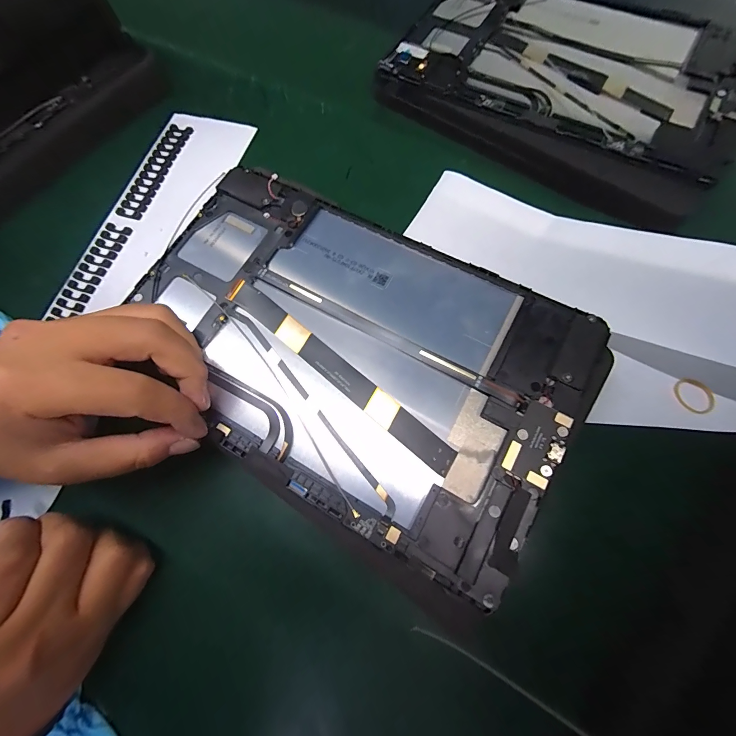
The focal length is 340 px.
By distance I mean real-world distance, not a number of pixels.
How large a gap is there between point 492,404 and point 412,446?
1.71 inches

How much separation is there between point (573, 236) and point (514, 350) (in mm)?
102

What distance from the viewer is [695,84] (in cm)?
22.9

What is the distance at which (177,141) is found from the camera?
0.863 feet

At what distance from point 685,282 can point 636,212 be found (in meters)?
0.066

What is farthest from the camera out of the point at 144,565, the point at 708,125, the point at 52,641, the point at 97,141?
the point at 97,141

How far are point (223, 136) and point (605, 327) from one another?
0.987ft

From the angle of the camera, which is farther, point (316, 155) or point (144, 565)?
point (316, 155)

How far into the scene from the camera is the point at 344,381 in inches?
6.82

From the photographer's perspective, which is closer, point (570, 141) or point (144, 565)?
point (144, 565)

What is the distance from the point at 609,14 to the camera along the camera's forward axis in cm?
25.8

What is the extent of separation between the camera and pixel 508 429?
0.158m

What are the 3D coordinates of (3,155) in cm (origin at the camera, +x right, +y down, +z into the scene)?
(-25.9, -15.1, 23.9)

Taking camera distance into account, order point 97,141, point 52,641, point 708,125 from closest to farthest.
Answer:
1. point 52,641
2. point 708,125
3. point 97,141

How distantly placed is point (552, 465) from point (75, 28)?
41.0 centimetres

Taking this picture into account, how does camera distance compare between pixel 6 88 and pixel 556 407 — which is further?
pixel 6 88

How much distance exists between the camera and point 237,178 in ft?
0.718

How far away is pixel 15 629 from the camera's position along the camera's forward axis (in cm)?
12.6

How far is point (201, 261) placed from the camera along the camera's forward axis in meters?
0.203

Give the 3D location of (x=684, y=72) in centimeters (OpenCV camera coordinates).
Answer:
(22.0, -20.6, 23.4)

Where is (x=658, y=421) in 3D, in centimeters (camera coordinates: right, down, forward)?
(15.4, 2.8, 17.9)

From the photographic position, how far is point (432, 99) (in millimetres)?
251
